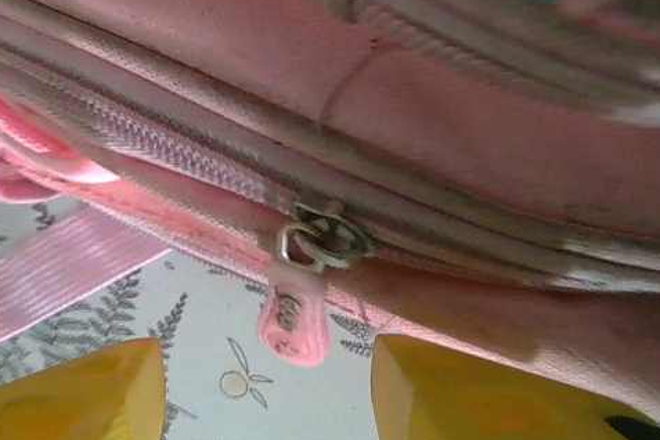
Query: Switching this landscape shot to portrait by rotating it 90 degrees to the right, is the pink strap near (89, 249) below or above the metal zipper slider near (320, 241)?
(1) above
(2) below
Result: 1
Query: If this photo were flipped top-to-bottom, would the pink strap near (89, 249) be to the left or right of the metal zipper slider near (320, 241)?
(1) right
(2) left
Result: 2
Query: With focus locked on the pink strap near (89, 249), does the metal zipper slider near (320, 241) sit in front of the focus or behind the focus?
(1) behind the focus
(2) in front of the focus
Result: 2
